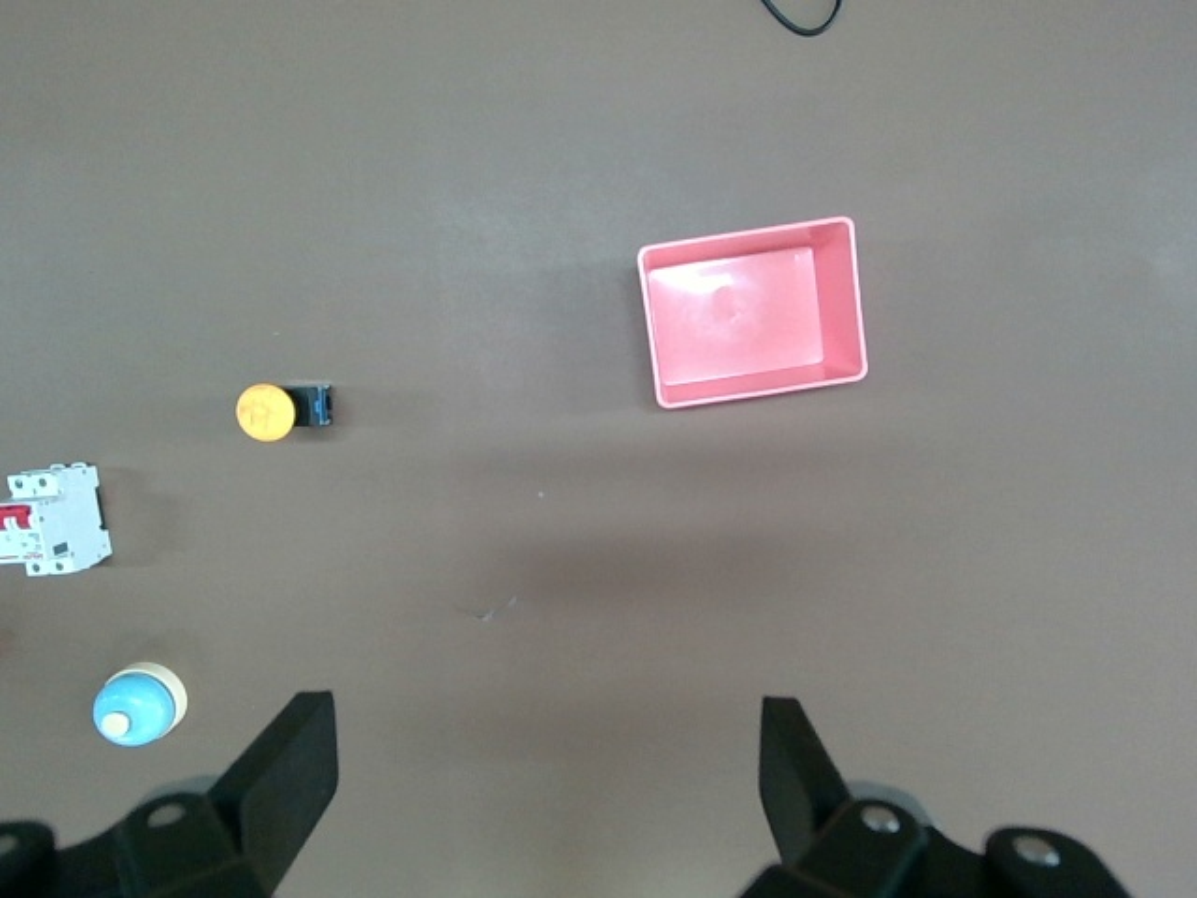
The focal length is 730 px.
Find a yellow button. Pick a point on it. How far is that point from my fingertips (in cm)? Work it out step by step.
Where the fingertips would meet: at (555, 715), depth ≈ 16.4 cm
Yellow button: at (264, 406), depth ≈ 48.5 cm
Forward = object depth - fingertip depth = 48.5 - 16.4 = 32.1 cm
Right of the fingertips ≈ -21.7 cm
Down from the fingertips ≈ -9.0 cm
Total distance = sqrt(forward^2 + right^2 + down^2) = sqrt(32.1^2 + (-21.7)^2 + (-9.0)^2) = 39.8 cm
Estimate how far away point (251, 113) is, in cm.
52.7
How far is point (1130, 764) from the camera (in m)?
0.61
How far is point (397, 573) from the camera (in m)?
0.58
